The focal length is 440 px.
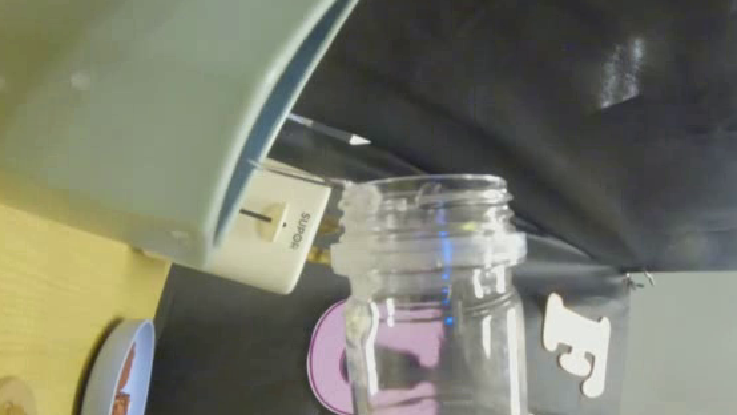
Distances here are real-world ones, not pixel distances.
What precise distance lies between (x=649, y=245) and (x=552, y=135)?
2.133ft

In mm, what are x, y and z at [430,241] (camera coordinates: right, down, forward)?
(12, 8, 86)

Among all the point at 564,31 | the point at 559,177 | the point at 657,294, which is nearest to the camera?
the point at 564,31

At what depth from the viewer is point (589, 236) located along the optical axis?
1.255 metres

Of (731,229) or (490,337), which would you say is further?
(731,229)

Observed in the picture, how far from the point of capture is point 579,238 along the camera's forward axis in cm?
129.4

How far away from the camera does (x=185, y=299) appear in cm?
78.0

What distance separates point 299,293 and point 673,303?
4.766 ft

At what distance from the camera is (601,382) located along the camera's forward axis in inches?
47.60

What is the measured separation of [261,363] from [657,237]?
116.4 cm

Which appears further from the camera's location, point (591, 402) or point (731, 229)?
point (591, 402)

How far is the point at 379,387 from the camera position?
8.6 centimetres

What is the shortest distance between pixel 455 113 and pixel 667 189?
21.78 inches

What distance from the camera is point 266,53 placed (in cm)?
7.9

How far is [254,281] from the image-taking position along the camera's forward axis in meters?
0.414

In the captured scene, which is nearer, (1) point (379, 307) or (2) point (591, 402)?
(1) point (379, 307)

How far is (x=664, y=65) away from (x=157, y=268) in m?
0.817

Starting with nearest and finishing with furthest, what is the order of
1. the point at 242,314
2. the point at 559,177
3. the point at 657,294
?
the point at 242,314 < the point at 559,177 < the point at 657,294

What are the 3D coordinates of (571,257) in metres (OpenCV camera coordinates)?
(0.685, 0.172, 1.365)

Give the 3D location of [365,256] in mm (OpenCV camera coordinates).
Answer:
(-1, 11, 90)

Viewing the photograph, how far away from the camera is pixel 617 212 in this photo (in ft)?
3.527

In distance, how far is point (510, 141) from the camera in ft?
3.119
